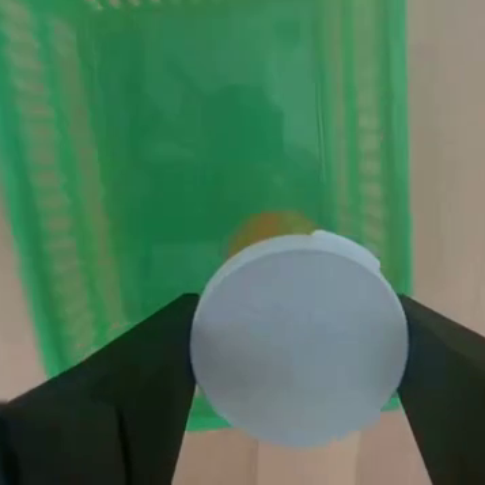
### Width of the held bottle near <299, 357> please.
4 centimetres

